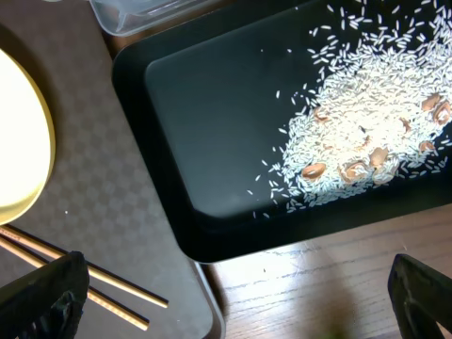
**Question:** need to line the fingers up with the black tray at [204, 72], which way, left or right?
**Answer:** Left.

**Question:** Can you tell how far the black tray at [204, 72] is from the camera? (Unit: inches) A rough figure will do. Don't use digits.
**Answer:** Ten inches.

